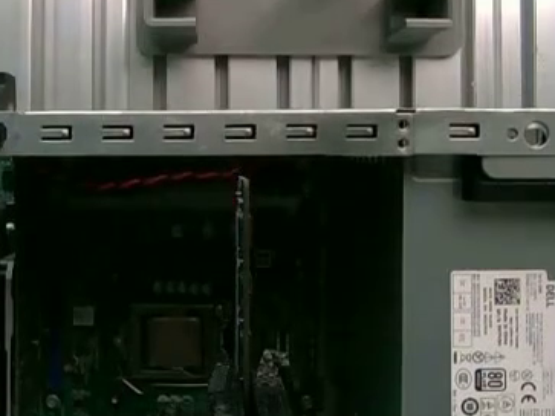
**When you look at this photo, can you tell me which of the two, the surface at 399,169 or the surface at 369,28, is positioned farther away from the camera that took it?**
surface at 369,28

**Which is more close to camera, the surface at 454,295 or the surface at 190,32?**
surface at 454,295

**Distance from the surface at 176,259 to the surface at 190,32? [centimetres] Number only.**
13.7

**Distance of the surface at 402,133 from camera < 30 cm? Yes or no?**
yes

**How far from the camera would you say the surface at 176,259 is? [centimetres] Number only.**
37.2

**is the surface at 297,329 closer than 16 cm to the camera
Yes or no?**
no

